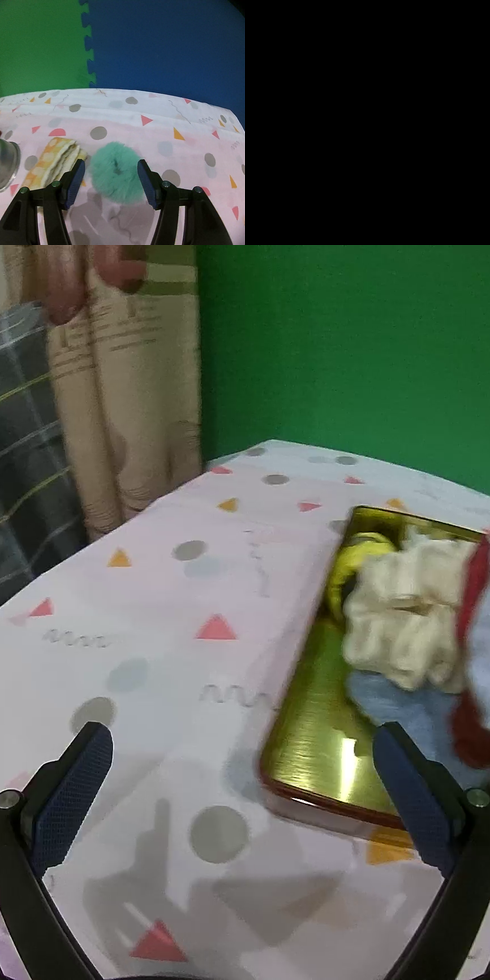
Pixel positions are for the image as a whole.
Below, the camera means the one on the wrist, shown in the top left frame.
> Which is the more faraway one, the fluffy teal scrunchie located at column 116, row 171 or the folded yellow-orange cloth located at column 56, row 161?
the fluffy teal scrunchie
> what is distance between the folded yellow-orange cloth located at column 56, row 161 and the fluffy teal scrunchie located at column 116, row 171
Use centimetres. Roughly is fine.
~8 centimetres
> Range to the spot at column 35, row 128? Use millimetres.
~205 millimetres
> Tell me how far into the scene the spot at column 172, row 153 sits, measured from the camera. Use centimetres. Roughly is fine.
~18 centimetres
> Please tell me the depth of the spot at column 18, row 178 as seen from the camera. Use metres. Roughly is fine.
~0.12 metres
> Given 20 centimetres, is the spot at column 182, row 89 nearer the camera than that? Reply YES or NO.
NO
